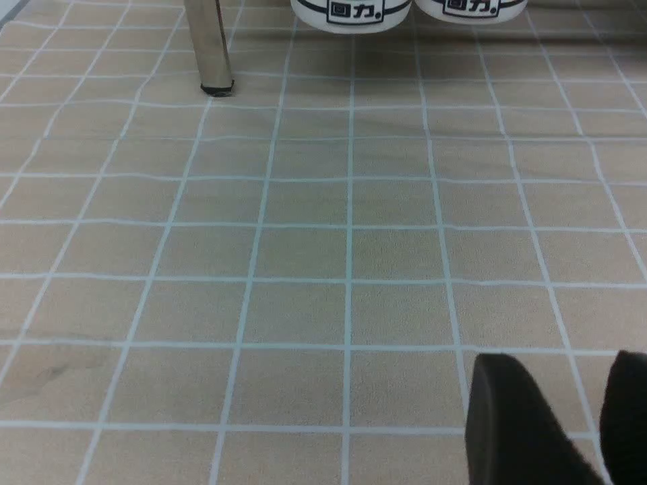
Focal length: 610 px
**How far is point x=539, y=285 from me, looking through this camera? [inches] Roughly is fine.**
11

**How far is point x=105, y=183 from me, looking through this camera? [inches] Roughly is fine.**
14

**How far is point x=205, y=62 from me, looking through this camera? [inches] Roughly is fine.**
16

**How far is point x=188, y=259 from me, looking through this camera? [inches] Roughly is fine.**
12

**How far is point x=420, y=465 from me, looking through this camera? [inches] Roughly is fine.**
9

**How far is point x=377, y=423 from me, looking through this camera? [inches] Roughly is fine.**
9

